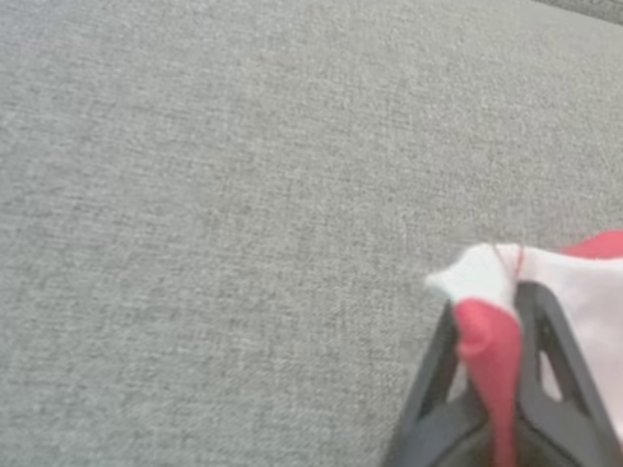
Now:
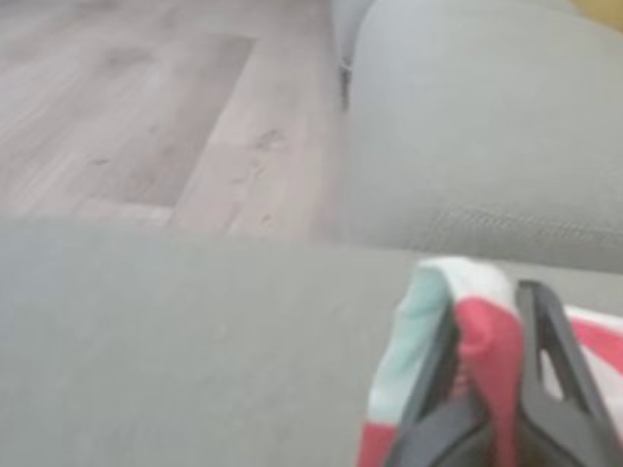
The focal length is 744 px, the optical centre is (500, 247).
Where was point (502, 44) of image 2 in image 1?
out of view
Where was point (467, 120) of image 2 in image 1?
out of view
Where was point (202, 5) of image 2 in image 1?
out of view
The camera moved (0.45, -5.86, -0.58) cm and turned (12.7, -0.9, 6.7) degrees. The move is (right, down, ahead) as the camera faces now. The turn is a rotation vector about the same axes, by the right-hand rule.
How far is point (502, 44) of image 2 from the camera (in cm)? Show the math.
Same point in image 1: out of view, so can't triangulate
Estimated depth ≈ 102.7 cm
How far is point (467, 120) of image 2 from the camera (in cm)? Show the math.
Same point in image 1: out of view, so can't triangulate
Estimated depth ≈ 72.4 cm
